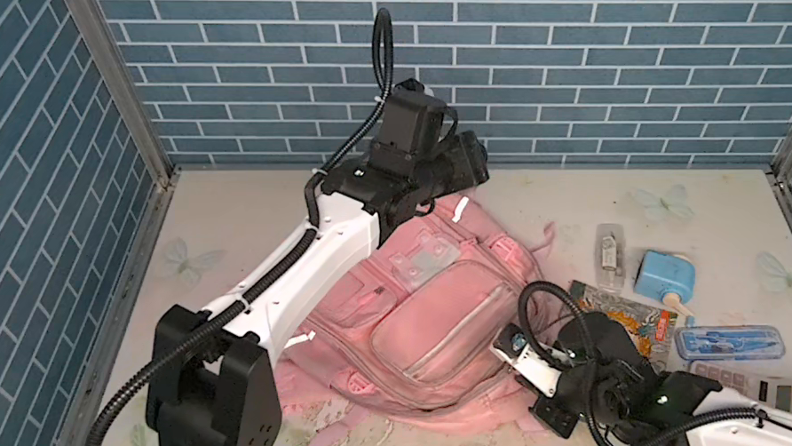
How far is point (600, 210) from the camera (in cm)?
117.5
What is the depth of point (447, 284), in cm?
101.5
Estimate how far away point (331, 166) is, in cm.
68.3
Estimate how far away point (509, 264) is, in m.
1.05
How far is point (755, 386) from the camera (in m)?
0.93
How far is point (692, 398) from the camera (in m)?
0.61
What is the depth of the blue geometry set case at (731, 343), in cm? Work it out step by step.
Edge pixels: (678, 343), (784, 343)
Real size: about 16.1 cm
Size in the image = 784 - 678 = 106 px
Focal length: about 650 px
Depth = focal length * real size / size in the image = 650 * 16.1 / 106 = 98.7 cm
